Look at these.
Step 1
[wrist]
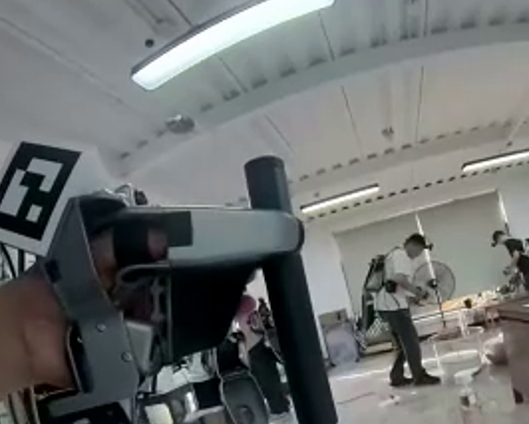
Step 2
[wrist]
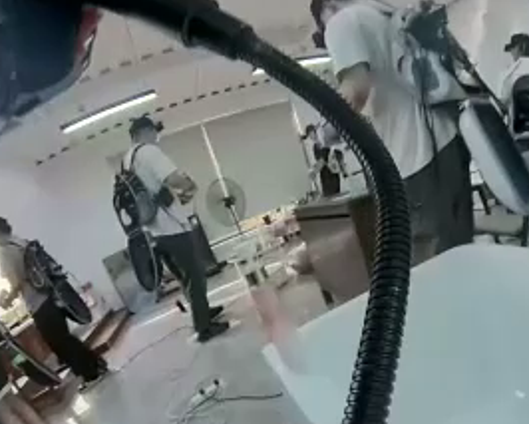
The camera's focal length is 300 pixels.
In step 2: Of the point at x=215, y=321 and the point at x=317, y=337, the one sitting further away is the point at x=215, y=321.
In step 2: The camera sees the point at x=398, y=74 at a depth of 0.97m.
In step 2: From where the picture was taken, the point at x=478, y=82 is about 0.96m away.
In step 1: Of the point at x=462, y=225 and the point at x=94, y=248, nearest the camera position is the point at x=94, y=248.
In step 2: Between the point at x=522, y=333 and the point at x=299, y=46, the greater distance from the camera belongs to the point at x=299, y=46.
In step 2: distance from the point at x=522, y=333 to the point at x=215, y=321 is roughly 2.48m
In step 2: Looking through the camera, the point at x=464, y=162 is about 0.98m away.
